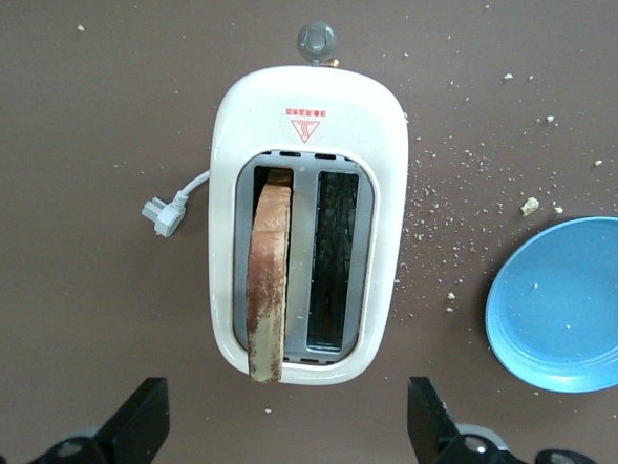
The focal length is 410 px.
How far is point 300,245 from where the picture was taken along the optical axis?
0.269 meters

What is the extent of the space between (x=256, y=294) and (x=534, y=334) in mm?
372

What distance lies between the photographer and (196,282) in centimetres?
45.3

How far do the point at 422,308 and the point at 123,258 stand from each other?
334mm

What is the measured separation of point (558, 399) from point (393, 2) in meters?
0.467

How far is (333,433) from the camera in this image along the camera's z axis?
1.639ft

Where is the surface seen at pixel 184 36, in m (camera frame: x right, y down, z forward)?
(-0.117, -0.184, 0.382)

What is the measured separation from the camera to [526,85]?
375 mm

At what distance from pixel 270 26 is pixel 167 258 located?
0.260m

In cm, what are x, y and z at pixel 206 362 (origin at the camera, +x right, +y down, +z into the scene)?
(-12.2, 15.5, 48.2)

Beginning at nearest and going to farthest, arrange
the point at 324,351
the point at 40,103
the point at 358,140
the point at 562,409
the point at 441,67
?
the point at 358,140
the point at 324,351
the point at 441,67
the point at 40,103
the point at 562,409

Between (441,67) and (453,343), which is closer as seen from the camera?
(441,67)

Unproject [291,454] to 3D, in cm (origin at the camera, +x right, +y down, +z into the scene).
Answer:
(-2.3, 28.2, 51.3)

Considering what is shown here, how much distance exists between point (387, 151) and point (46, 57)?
1.177 ft

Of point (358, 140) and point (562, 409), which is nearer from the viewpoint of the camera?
point (358, 140)

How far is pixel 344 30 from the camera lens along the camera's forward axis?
1.222 ft

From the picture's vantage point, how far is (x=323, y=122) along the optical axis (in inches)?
9.48

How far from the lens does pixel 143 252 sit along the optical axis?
447 millimetres

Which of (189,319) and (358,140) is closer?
(358,140)

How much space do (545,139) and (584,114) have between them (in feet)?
0.133

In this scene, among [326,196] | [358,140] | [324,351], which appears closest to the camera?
[358,140]

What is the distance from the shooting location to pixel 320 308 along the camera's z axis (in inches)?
11.64

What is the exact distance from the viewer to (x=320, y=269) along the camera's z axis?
289mm
